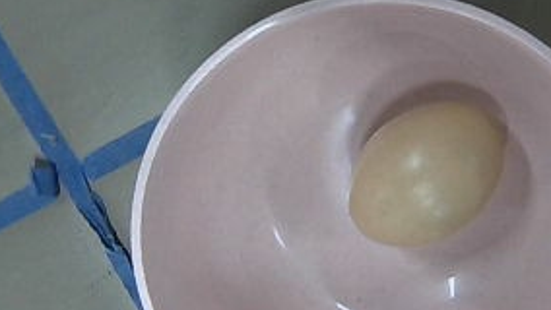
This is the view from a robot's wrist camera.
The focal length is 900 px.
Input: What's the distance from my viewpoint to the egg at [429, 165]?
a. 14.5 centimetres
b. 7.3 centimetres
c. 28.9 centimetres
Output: c
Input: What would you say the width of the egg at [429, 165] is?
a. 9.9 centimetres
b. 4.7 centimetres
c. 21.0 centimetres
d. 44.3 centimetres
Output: b
